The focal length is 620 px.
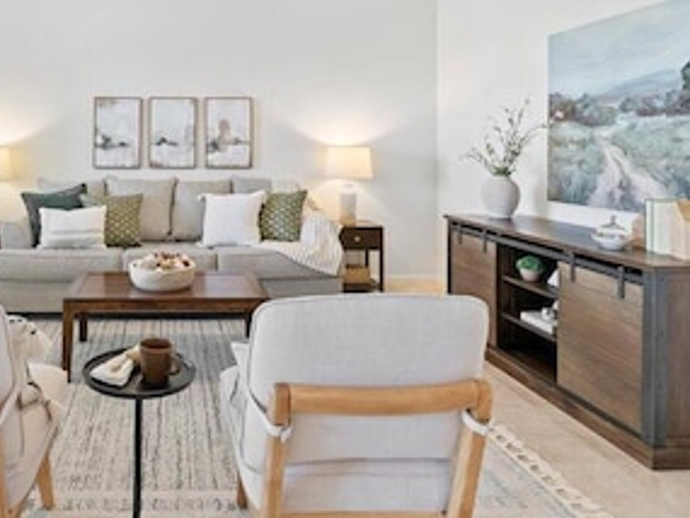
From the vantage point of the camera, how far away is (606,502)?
272 centimetres

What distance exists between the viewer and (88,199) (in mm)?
4704

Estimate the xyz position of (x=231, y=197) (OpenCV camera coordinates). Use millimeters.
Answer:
(-934, -501, 4862)

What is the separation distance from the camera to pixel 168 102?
5.21 meters

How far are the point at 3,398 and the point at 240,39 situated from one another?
14.8 ft

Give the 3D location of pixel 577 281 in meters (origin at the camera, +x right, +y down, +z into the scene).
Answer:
(1.03, 0.07, 3.31)

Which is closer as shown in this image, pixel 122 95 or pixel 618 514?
pixel 618 514

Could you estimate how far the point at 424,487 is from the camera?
180 cm

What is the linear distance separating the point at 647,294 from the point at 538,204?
61.8 inches

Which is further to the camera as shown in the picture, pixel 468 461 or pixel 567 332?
pixel 567 332

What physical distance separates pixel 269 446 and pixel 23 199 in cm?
399

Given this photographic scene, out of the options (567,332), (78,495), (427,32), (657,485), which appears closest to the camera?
(78,495)

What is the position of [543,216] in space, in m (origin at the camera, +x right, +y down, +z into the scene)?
(1.19, -0.31, 4.35)

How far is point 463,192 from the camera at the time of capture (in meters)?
5.50

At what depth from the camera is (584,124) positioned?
387 cm

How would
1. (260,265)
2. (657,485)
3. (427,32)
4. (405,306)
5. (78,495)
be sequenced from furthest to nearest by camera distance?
(427,32), (260,265), (657,485), (78,495), (405,306)

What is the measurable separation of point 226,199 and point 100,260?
1.12 meters

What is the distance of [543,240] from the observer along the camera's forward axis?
347 cm

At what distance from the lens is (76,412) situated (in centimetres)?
294

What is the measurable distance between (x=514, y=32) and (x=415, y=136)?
4.88ft

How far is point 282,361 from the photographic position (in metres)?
1.54

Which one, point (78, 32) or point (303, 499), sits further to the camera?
point (78, 32)

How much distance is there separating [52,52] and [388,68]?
3.06 metres
